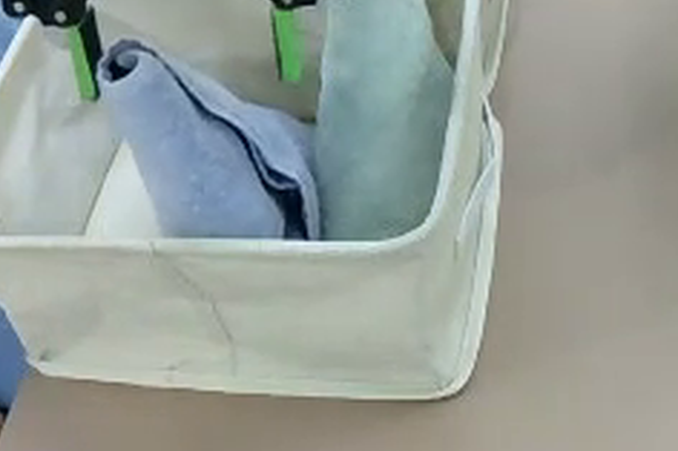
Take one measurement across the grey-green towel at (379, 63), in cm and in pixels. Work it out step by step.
Actual size ≈ 6.5 cm
Opposite edges: (324, 59), (448, 68)
Apparent size = sqrt((448 - 324)^2 + (68 - 59)^2) = 124 px
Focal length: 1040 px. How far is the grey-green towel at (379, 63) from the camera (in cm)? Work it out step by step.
Distance from the camera = focal length * actual size / apparent size = 1040 * 6.5 / 124 = 54.5 cm
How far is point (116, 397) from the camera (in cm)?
60.2
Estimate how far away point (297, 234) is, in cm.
55.9
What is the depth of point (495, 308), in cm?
60.1
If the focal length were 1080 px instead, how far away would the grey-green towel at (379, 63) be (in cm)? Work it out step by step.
Distance from the camera = focal length * actual size / apparent size = 1080 * 6.5 / 124 = 56.6 cm
